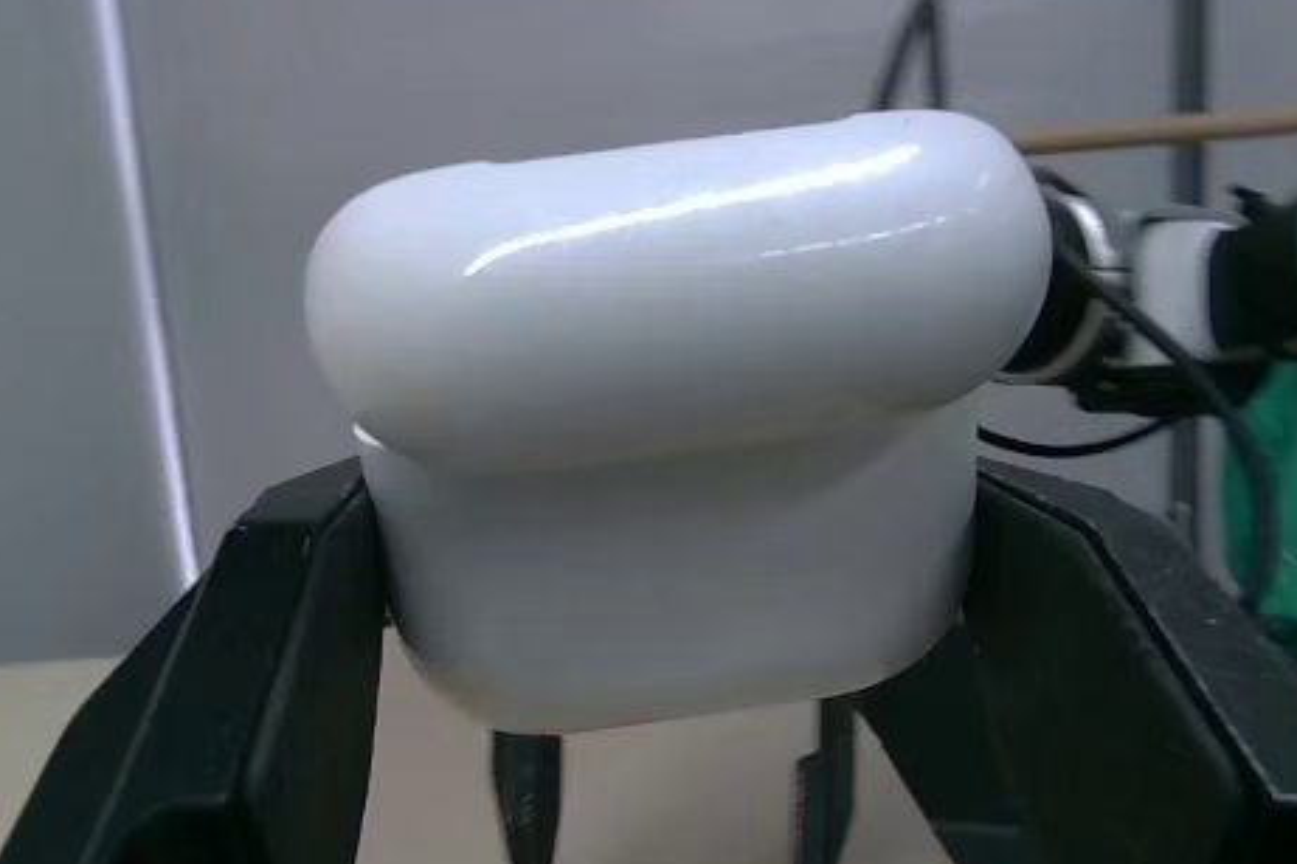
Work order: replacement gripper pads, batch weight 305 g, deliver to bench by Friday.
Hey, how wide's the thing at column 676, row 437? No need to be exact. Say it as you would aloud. five centimetres
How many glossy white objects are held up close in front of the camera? There is one glossy white object held up close.
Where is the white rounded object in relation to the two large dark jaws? The white rounded object is between the two large dark jaws.
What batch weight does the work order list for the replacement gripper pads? The work order lists a batch weight of 305 g.
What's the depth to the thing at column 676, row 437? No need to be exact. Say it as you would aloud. eight centimetres
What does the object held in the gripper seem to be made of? It seems to be made of smooth, glossy plastic or ceramic.
